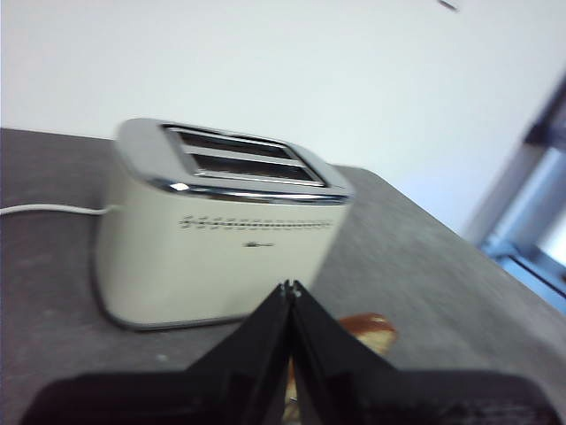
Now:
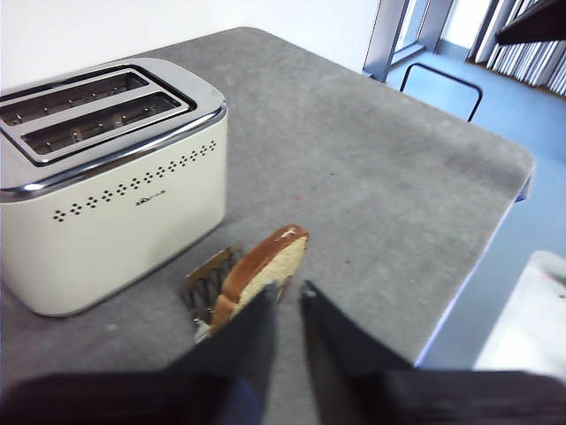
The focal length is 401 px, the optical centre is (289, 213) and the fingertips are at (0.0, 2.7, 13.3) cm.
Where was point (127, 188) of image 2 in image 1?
[247, 225]
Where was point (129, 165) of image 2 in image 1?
[259, 205]
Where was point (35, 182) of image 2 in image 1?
[185, 184]
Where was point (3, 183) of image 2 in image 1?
[165, 174]
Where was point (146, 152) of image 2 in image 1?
[276, 202]
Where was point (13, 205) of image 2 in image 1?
[158, 196]
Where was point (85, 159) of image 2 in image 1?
[227, 185]
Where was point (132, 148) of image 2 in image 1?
[267, 193]
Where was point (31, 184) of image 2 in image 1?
[182, 183]
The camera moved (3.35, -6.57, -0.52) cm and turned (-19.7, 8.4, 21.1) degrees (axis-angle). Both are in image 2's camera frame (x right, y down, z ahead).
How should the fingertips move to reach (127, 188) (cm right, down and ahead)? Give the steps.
Same point in image 1: (247, 225)
Lens distortion: small
Corrected for the turn = (247, 225) rotated by (19.7, -8.4, -21.1) degrees = (165, 112)
Parallax in y = 112 - 188 = -76 px
Pixels from centre = 112 - 213 = -101 px
Depth = (focal length × move down - pixels from centre × move ahead) / parallax = (401 × (-6.57) - (-101) × (-0.52)) / (-76) = (-2634.57 - 52.52) / (-76) = -2687.09 / (-76) = 35.4 cm
Right of the camera = (x - centre x) × depth / focal length = (127 - 289) × 35.4 / 401 = -14.3 cm
Down from the camera = (y - centre y) × depth / focal length = (188 - 213) × 35.4 / 401 = -2.2 cm
From the fingertips = (right, down, depth) - fingertips = (-14.3, -2.2, 35.4) - (0.0, 2.7, 13.3) = (-14.3, -4.9, 22.1) cm
Would closing now pinch that exact spot? no
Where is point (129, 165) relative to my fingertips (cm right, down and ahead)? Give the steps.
Same point in image 1: (259, 205)
Lens distortion: small
Corrected for the turn = (259, 205) rotated by (19.7, -8.4, -21.1) degrees = (168, 86)
Parallax in y = 86 - 165 = -79 px
Pixels from centre = 86 - 213 = -127 px
Depth = (focal length × move down - pixels from centre × move ahead) / parallax = (401 × (-6.57) - (-127) × (-0.52)) / (-79) = (-2634.57 - 66.04) / (-79) = -2700.61 / (-79) = 34.2 cm
Right of the camera = (x - centre x) × depth / focal length = (129 - 289) × 34.2 / 401 = -13.6 cm
Down from the camera = (y - centre y) × depth / focal length = (165 - 213) × 34.2 / 401 = -4.1 cm
From the fingertips = (right, down, depth) - fingertips = (-13.6, -4.1, 34.2) - (0.0, 2.7, 13.3) = (-13.6, -6.8, 20.9) cm
Would closing now pinch that exact spot? no
